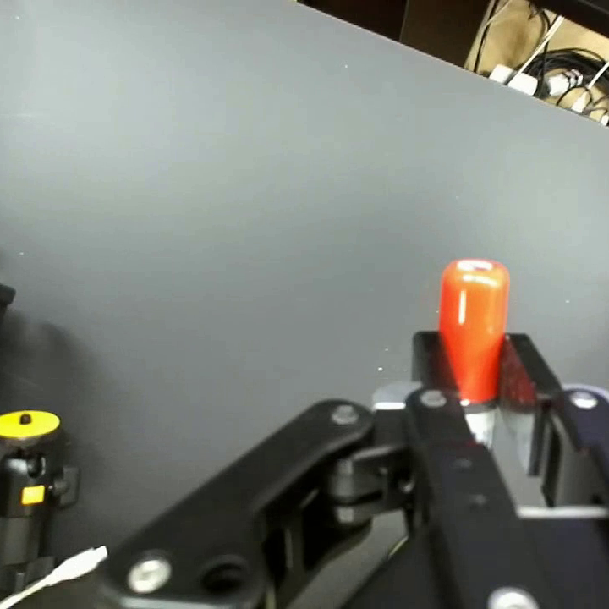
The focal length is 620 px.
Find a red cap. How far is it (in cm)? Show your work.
Location: (475, 277)
Endpoints: (466, 399), (477, 260)
Size in pixels = √((477 − 466)² + (399 − 260)²) = 139 px
Physical size ≈ 3.8 cm
Distance from the camera = focal length × physical size / size in pixels = 620 × 3.8 / 139 = 16.9 cm
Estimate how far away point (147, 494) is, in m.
0.37
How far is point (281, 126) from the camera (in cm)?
41.3
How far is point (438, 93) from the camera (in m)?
0.42
